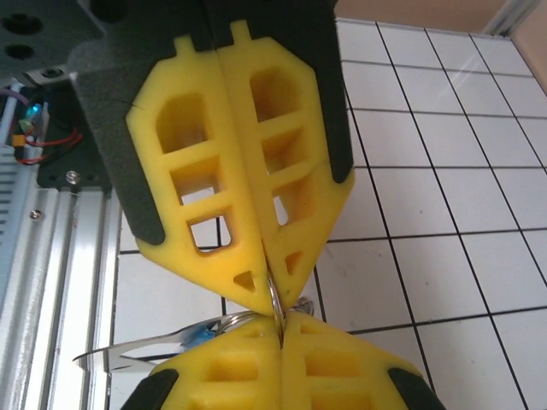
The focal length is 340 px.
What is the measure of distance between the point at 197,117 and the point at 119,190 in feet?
0.072

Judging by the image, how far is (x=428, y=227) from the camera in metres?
0.420

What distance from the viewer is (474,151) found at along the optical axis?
0.499 metres

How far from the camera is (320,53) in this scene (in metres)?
0.070

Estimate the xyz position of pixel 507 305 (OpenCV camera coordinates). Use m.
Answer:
(0.275, 0.114, 0.393)

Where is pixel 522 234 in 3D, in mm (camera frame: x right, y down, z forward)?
(334, 35, 447)

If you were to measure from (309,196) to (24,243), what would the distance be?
339 mm

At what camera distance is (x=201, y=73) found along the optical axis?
64 mm

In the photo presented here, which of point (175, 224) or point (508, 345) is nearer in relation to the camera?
point (175, 224)

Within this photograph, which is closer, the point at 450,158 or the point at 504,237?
the point at 504,237

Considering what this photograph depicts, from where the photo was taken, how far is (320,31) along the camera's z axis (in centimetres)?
6.8

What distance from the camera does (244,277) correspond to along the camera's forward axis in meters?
0.080

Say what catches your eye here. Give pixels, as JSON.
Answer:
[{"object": "keyring", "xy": [273, 300]}, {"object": "key", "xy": [176, 340]}]

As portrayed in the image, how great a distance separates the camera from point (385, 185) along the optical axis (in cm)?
43.5

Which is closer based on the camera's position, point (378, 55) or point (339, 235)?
point (339, 235)

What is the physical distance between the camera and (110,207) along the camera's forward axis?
0.347 metres

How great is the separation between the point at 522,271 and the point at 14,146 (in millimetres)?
601
